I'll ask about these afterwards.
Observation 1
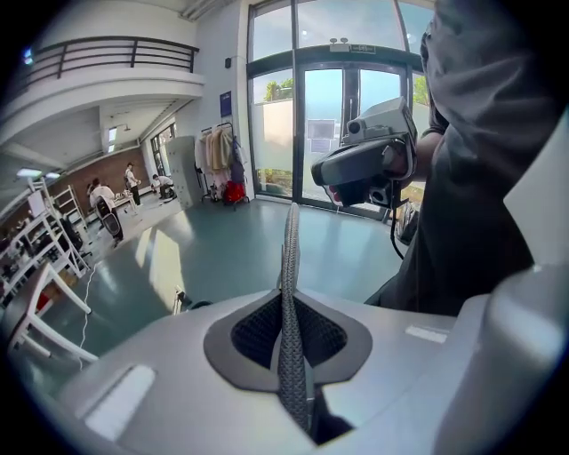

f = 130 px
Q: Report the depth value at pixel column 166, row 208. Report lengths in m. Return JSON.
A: {"value_m": 3.08}
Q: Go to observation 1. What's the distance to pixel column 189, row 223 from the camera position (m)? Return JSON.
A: {"value_m": 1.99}
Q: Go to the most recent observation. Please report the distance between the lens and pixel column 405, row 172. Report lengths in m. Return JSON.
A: {"value_m": 0.14}
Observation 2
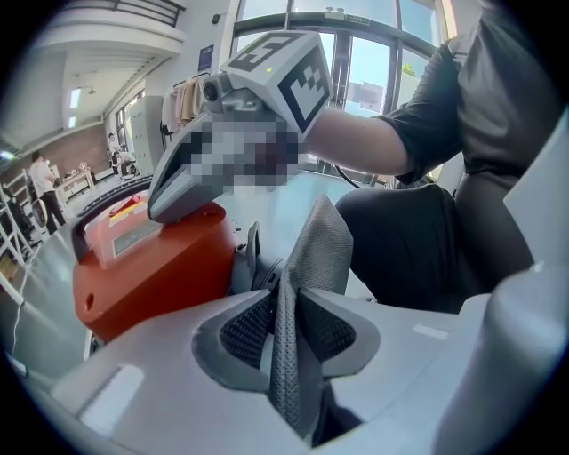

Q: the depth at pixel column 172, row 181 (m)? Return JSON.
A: {"value_m": 0.09}
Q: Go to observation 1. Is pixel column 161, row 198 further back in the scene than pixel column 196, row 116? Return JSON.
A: {"value": true}
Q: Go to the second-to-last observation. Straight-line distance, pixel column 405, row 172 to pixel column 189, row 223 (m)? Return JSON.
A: {"value_m": 2.56}
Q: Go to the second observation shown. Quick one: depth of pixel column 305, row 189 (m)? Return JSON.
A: {"value_m": 1.45}
